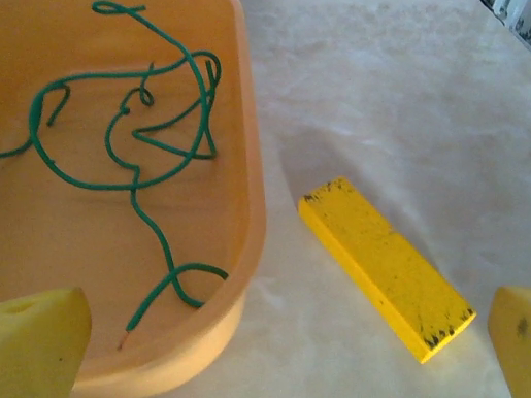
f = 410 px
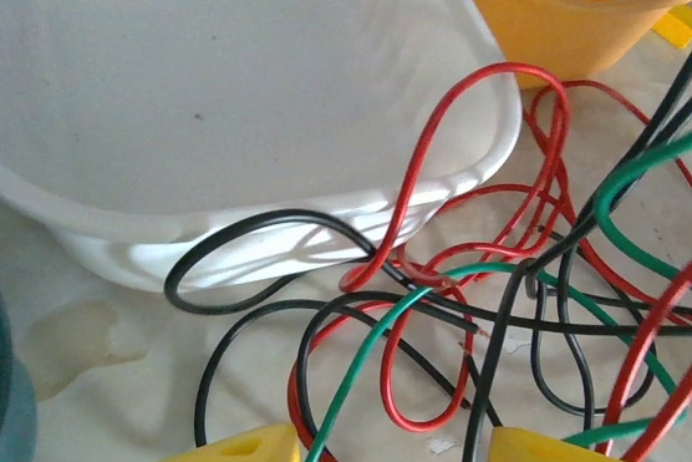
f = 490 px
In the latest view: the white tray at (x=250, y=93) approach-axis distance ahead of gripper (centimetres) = 15.5
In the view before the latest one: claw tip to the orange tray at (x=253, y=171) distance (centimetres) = 6.4
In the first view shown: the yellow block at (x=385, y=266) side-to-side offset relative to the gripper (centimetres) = 4.2 to the right
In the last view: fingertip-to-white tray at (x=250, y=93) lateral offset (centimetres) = 6.3 to the left
